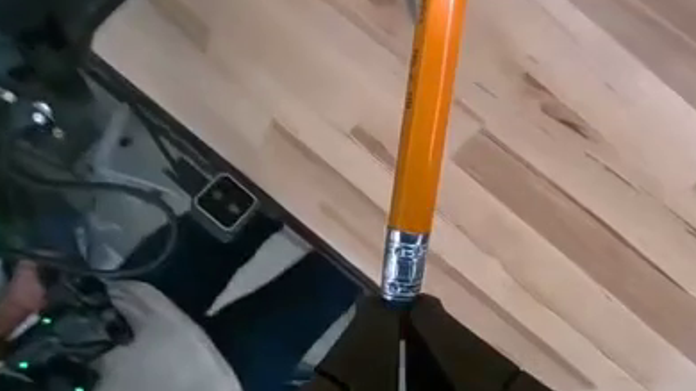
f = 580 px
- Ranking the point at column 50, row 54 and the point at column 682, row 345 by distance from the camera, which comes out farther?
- the point at column 682, row 345
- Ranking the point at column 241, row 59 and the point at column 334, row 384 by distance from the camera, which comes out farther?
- the point at column 241, row 59
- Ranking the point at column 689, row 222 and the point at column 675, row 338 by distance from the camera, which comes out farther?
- the point at column 675, row 338
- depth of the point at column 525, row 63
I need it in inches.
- about 12.1 in
